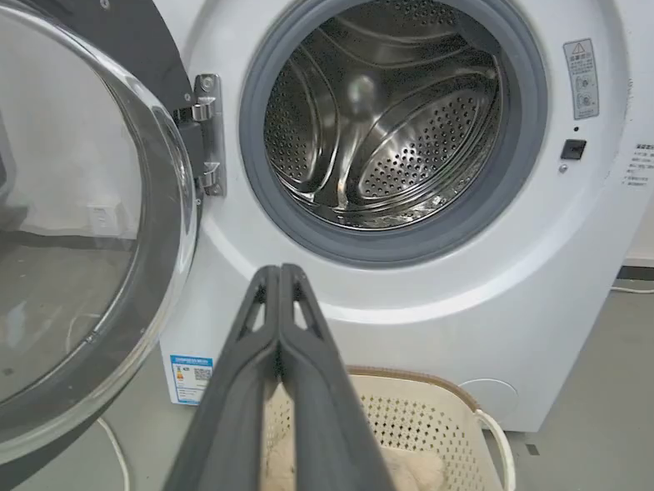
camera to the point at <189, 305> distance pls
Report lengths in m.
0.556

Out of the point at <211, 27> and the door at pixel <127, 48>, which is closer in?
door at pixel <127, 48>

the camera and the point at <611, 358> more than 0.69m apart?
yes

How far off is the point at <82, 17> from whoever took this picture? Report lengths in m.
0.275

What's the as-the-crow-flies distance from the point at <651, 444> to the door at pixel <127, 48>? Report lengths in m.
0.944

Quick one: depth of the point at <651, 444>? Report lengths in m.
0.701

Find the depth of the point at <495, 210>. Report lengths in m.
0.509

